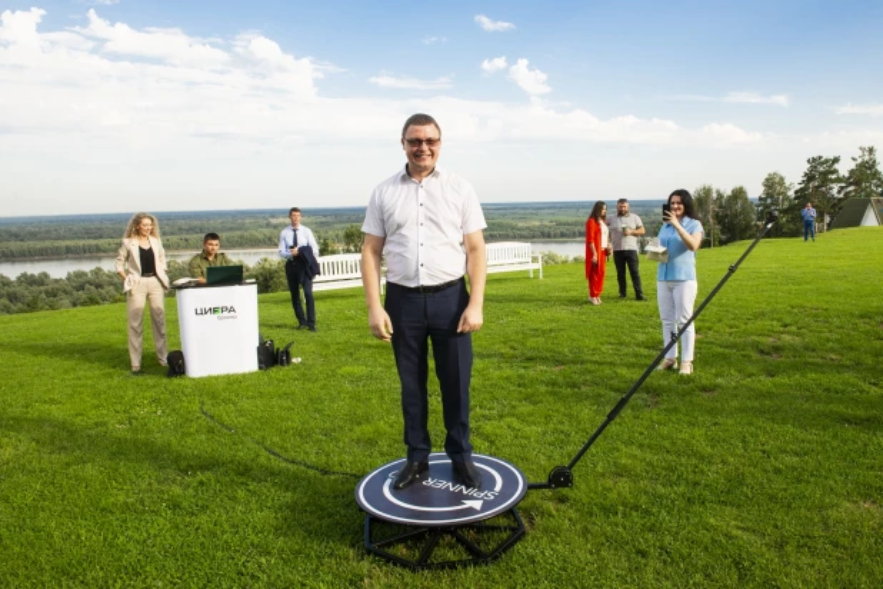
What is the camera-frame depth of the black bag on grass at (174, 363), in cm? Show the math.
Opposite edges: (176, 349), (176, 377)
Real size across the line of sight ≈ 36.4 cm
Apparent size = 377 - 349 = 28 px
Focal length ≈ 620 px
Distance from the camera = focal length · real size / apparent size = 620 · 36.4 / 28 = 806.0 cm
